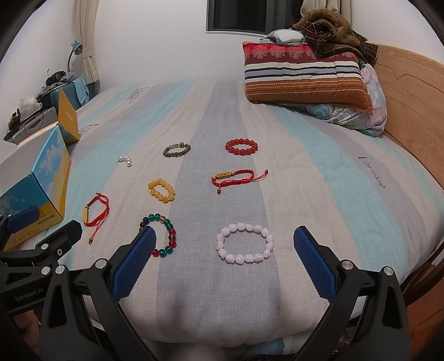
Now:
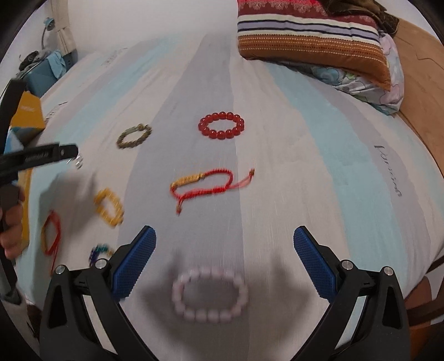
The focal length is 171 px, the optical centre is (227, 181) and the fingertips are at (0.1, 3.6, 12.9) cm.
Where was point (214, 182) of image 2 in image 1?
[242, 176]
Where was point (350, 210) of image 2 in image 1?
[340, 195]
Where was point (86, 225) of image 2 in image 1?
[139, 202]
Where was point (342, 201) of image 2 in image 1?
[332, 190]
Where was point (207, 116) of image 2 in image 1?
[231, 140]
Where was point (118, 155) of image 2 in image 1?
[166, 160]
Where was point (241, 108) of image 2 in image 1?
[253, 137]
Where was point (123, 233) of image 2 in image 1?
[173, 207]
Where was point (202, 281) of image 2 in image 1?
[238, 232]
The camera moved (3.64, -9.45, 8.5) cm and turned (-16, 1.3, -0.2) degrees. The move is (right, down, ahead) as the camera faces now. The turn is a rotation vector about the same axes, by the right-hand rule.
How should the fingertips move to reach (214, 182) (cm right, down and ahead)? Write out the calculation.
In image 1: (242, 176)
Lens distortion: small
With the camera's turn undone = (242, 176) rotated by (16, -1.3, 0.2) degrees = (239, 127)
Parallax in y = 127 - 182 = -55 px
Pixels from centre = 127 - 181 = -54 px
Depth = (focal length * move down - pixels from centre * move ahead) / parallax = (171 * (-9.45) - (-54) * 8.5) / (-55) = (-1615.95 - (-459)) / (-55) = -1156.95 / (-55) = 21.0 cm
Right of the camera = (x - centre x) * depth / focal length = (214 - 227) * 21.0 / 171 = -1.6 cm
Down from the camera = (y - centre y) * depth / focal length = (182 - 181) * 21.0 / 171 = 0.1 cm
Offset = (right, down, depth) - fingertips = (-1.6, 0.1, 21.0) - (0.1, 3.6, 12.9) = (-1.7, -3.5, 8.1) cm
Between the fingers? no
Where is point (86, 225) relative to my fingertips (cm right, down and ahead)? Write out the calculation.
In image 1: (139, 202)
Lens distortion: too large to triangulate
Depth by eye ~ 16.4 cm
Right of the camera ~ -18.5 cm
Down from the camera ~ 5.8 cm
Offset = (right, down, depth) - fingertips = (-18.5, 5.8, 16.4) - (0.1, 3.6, 12.9) = (-18.6, 2.2, 3.5) cm
Between the fingers? no
